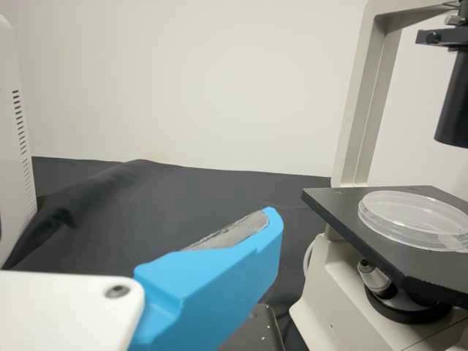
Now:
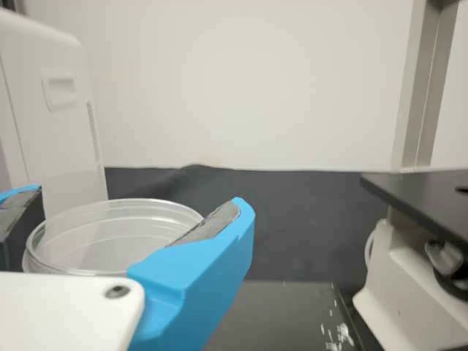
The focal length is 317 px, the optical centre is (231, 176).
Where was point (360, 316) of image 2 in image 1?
[295, 326]
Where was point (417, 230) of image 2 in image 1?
[351, 245]
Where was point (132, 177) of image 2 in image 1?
[69, 170]
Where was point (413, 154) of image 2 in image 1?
[352, 171]
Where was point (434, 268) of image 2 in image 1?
[365, 285]
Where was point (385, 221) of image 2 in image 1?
[323, 234]
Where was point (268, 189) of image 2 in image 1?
[215, 189]
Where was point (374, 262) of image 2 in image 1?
[311, 273]
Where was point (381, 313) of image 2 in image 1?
[315, 324]
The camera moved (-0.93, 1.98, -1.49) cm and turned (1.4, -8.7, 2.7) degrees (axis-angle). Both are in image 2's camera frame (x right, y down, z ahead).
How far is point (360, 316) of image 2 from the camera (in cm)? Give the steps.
In image 1: (295, 326)
Lens distortion: small
Without the rotation = (295, 326) rotated by (-1.4, 8.7, -2.7) degrees = (356, 338)
Disparity in y = 338 - 316 = 22 px
Pixels from centre = 338 - 176 = 162 px
Depth = (focal length * move down - pixels from centre * move ahead) / disparity = (317 * 1.98 - 162 * (-1.49)) / 22 = (627.66 - (-241.38)) / 22 = 869.04 / 22 = 39.5 cm
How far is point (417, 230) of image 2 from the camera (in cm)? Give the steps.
In image 1: (351, 245)
Lens distortion: small
Without the rotation = (351, 245) rotated by (-1.4, 8.7, -2.7) degrees = (414, 251)
Disparity in y = 251 - 230 = 21 px
Pixels from centre = 251 - 176 = 75 px
Depth = (focal length * move down - pixels from centre * move ahead) / disparity = (317 * 1.98 - 75 * (-1.49)) / 21 = (627.66 - (-111.75)) / 21 = 739.41 / 21 = 35.2 cm
